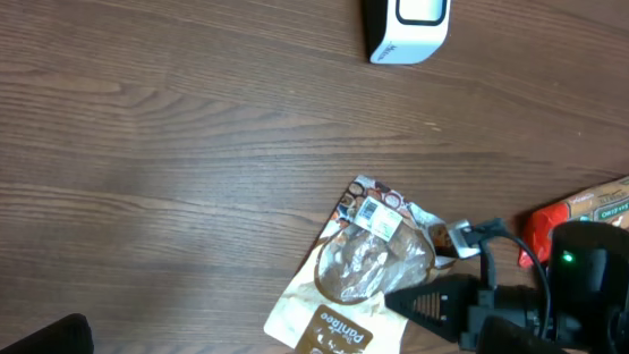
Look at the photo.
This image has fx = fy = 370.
Q1. What is the separation between the fingertips and the packet at <371, 259>?
A1. 40.8 centimetres.

